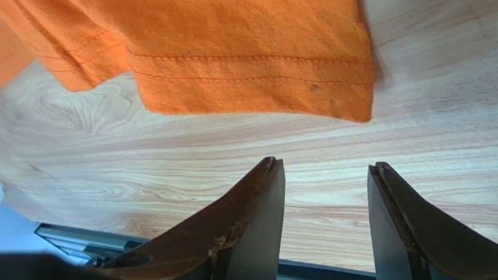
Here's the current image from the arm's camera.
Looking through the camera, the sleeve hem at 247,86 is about 16 centimeters away.
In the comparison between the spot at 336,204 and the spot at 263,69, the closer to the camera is the spot at 263,69.
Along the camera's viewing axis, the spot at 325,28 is 14 centimeters out.
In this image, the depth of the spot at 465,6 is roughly 11 centimeters.
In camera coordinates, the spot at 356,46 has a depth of 13 centimeters.
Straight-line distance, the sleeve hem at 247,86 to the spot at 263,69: 1 centimeter.
